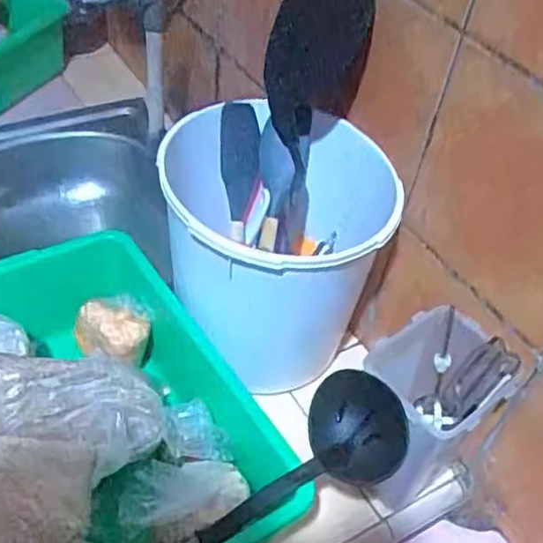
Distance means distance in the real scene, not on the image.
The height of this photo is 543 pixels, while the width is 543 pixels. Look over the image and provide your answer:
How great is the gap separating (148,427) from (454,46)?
0.437 metres

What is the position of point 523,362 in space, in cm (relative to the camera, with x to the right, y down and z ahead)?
(23.0, 8.4, 59.6)

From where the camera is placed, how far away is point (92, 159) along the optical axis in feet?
3.995

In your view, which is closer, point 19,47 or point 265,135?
point 265,135

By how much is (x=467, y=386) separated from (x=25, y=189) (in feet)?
2.826

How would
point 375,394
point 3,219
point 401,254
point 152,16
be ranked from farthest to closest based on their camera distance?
point 3,219
point 152,16
point 401,254
point 375,394

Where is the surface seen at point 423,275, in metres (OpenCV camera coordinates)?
(0.168, 0.005, 0.726)

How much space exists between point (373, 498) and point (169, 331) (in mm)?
288

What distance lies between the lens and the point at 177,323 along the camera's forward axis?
727mm

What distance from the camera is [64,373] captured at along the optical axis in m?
0.580

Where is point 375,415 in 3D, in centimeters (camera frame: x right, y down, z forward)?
(8.9, 12.3, 55.3)

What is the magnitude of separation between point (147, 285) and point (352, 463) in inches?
12.65

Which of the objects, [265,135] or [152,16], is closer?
[265,135]

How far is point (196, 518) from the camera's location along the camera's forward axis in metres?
0.534

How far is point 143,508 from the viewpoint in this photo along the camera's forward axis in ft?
1.638

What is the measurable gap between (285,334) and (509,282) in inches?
10.21

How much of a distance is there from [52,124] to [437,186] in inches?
31.29

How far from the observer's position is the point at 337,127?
0.728 metres

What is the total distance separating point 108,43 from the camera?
4.243 feet

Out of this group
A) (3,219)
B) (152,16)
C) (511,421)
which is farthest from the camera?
(3,219)

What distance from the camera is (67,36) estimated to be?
4.373 ft

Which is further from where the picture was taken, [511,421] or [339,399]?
[511,421]

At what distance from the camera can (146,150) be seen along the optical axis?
122.4 centimetres
